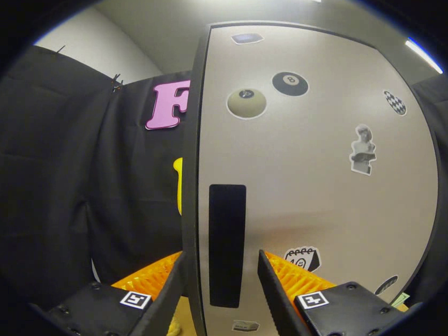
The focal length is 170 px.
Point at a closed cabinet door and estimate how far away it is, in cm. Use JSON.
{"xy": [319, 200], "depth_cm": 14.2}
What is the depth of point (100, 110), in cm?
76.8
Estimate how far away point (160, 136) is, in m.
0.716
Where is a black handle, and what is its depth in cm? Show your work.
Position in the image: (227, 246)
Edge pixels: (208, 245), (244, 247)
Size in pixels = √((244 - 208)² + (247 - 245)²) = 36 px
Physical size ≈ 3.3 cm
Depth = focal length · physical size / size in pixels = 170 · 3.3 / 36 = 15.6 cm
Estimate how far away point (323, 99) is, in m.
0.144
